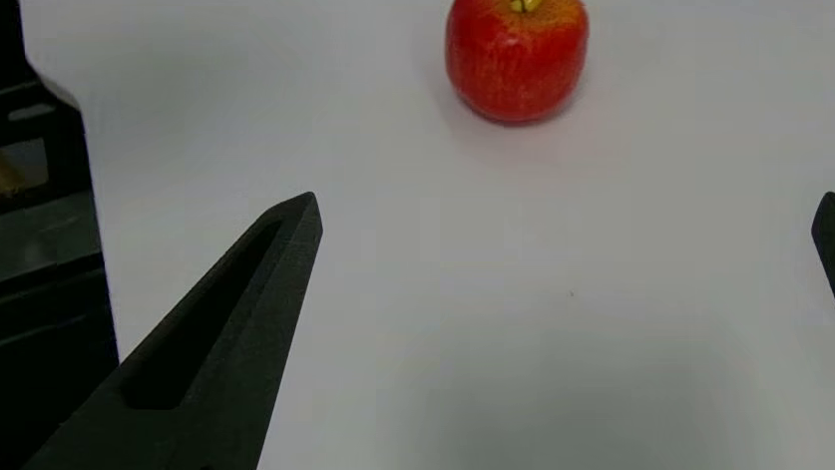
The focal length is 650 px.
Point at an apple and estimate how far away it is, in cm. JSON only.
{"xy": [519, 19], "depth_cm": 31.8}
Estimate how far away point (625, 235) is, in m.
0.333
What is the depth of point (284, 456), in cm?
25.2
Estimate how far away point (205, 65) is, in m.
0.376
